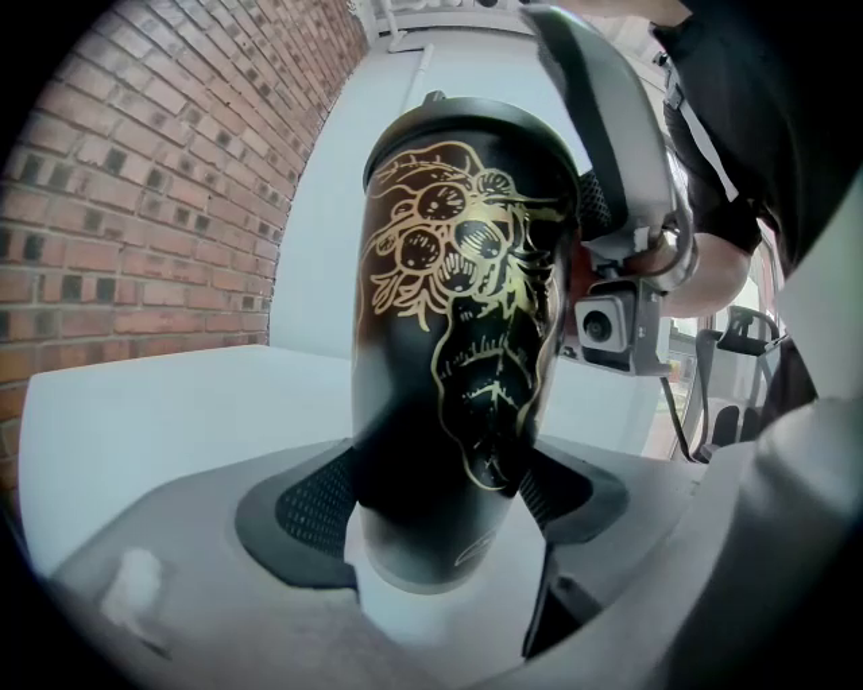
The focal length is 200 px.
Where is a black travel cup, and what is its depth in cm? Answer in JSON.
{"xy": [468, 227], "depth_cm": 5.8}
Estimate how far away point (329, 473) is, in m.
0.074
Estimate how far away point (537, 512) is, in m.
0.081
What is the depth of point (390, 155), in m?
0.063
